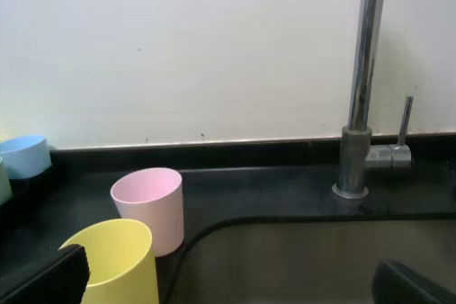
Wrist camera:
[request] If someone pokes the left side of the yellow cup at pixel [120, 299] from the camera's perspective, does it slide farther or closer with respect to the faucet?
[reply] closer
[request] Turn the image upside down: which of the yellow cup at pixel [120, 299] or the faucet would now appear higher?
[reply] the yellow cup
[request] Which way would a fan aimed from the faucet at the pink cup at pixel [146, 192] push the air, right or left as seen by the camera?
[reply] left
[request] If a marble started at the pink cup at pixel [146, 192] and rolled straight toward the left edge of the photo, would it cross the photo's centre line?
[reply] no
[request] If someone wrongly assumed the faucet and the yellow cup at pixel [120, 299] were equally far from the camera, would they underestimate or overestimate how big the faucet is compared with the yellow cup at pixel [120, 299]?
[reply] underestimate
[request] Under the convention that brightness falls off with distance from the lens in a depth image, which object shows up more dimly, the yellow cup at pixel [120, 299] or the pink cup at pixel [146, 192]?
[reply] the pink cup
